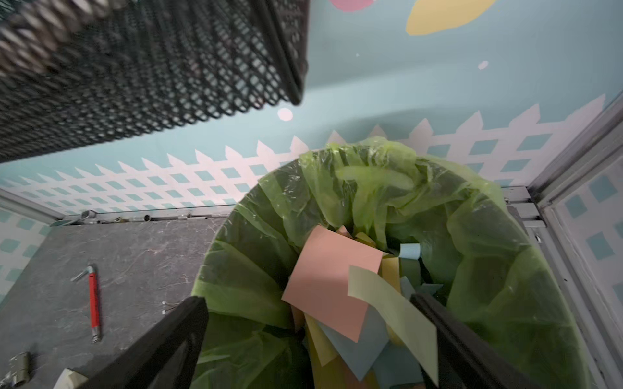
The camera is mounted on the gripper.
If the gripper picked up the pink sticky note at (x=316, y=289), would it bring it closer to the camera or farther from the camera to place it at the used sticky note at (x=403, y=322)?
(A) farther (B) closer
B
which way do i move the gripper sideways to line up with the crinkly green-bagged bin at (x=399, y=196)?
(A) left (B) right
B
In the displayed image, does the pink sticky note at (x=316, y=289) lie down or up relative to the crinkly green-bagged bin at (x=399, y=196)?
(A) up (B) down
B
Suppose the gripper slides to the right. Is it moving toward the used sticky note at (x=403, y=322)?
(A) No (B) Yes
B
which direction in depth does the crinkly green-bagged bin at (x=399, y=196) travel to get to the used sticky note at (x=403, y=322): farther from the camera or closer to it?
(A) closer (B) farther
A
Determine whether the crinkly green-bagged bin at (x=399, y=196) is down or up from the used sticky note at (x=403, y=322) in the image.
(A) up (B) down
A
